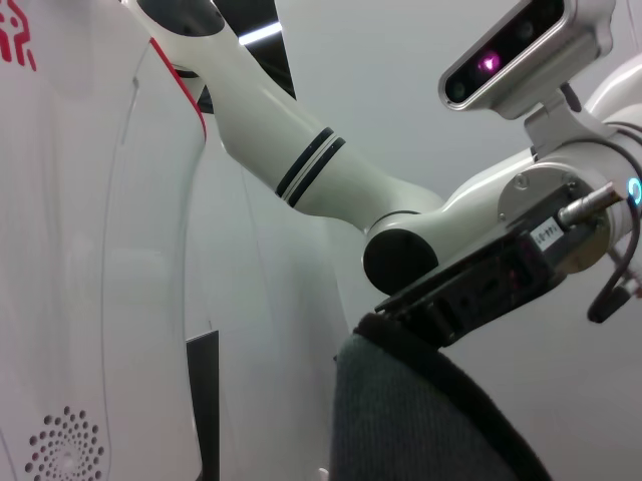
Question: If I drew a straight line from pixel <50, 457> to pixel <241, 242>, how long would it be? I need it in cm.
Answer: About 181.8 cm.

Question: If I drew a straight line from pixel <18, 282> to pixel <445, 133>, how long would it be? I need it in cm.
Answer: About 55.6 cm.

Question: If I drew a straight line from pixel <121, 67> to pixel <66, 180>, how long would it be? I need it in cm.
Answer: About 9.0 cm.

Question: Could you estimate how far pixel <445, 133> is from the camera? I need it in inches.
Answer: About 27.9 in.

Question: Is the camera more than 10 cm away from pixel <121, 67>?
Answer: Yes.

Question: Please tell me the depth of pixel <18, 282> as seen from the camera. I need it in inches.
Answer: About 9.3 in.

